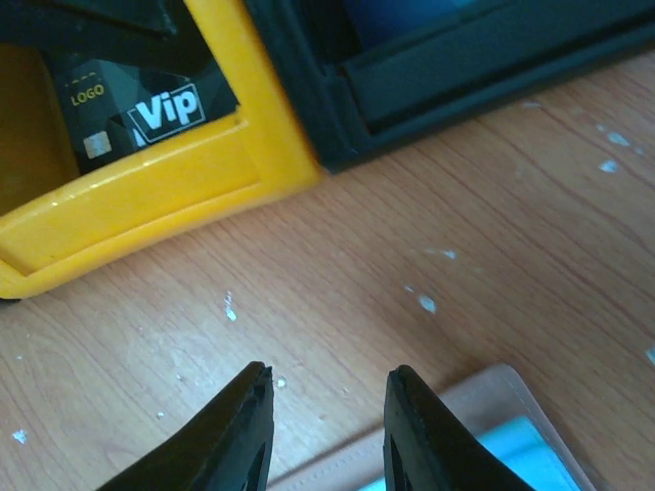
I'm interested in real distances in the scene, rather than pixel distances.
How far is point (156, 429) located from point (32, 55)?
0.155m

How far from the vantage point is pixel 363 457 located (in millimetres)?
134

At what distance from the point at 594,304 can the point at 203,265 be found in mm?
136

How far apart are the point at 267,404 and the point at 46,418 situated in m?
0.139

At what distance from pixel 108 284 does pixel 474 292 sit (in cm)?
14.4

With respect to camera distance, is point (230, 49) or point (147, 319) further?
point (147, 319)

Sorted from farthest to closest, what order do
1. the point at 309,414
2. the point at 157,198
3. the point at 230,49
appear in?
the point at 309,414 > the point at 157,198 > the point at 230,49

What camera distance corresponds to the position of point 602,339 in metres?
0.122

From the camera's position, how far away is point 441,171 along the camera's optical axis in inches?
5.39

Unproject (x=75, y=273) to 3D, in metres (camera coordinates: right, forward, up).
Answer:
(-0.078, 0.123, -0.009)

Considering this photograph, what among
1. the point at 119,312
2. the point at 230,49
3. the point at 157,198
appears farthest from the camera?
the point at 119,312

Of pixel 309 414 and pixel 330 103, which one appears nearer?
pixel 330 103

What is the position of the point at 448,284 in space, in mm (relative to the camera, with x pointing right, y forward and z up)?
(41, 134, -14)

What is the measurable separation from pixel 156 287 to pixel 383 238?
0.093 m

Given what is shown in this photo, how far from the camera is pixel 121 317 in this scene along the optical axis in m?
0.164

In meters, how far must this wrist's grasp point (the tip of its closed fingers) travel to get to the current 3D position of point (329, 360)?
0.047

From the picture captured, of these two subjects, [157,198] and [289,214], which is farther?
[289,214]

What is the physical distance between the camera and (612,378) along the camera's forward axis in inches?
4.75

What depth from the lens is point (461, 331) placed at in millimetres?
132

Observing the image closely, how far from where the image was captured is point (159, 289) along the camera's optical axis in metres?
0.160

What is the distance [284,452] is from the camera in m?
0.144

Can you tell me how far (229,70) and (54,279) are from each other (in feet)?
0.284

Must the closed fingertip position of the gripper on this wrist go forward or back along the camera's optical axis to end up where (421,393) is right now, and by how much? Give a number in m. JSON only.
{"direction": "back", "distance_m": 0.020}

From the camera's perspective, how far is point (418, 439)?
65 millimetres

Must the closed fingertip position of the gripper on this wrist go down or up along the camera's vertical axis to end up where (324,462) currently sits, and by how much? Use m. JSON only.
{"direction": "down", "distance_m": 0.044}

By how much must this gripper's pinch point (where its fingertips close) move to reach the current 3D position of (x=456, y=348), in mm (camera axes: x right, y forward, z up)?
(41, 36, -2)

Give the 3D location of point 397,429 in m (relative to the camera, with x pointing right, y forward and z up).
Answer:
(0.015, 0.082, -0.038)
